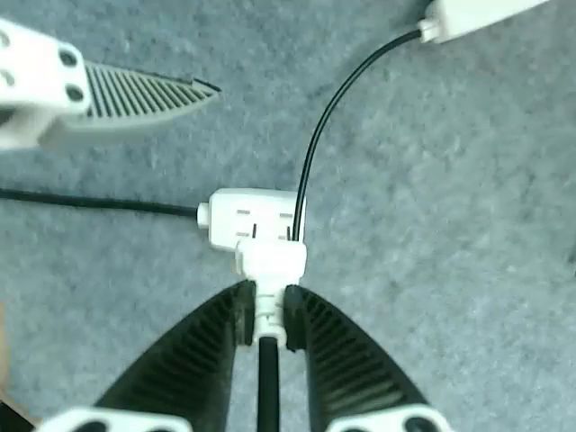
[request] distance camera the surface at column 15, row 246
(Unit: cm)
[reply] 22.4
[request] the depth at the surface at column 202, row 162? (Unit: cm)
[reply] 21.5
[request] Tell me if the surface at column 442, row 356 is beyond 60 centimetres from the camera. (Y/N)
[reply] N
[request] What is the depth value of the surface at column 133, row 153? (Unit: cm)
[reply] 21.3
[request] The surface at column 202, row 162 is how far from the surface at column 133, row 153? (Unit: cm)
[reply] 3.5
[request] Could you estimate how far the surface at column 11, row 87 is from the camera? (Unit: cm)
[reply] 10.1
